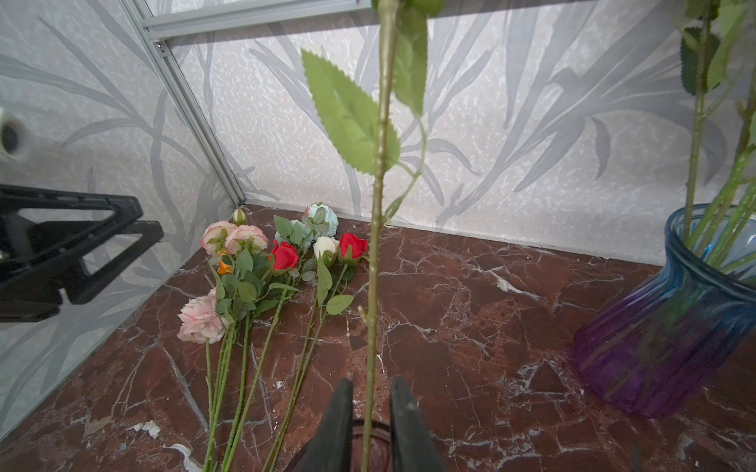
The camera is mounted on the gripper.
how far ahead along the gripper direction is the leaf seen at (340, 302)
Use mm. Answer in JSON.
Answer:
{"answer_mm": 290}
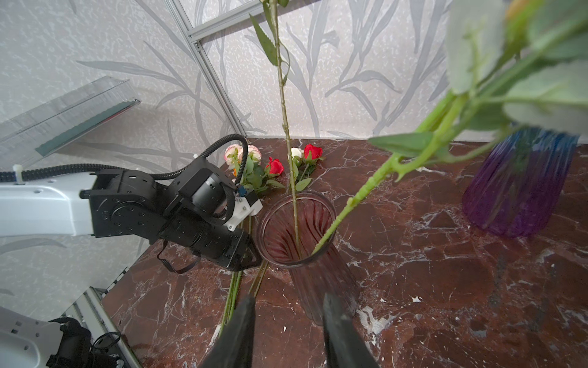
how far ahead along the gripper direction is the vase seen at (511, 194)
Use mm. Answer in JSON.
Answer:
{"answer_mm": 204}
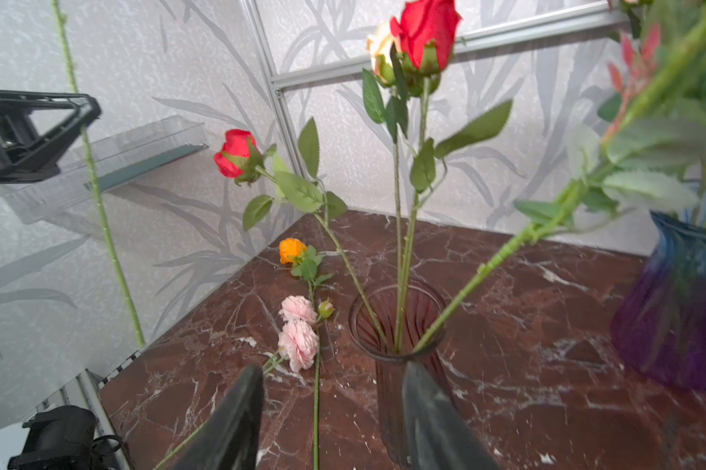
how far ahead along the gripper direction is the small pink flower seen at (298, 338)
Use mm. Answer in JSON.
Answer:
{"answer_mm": 276}
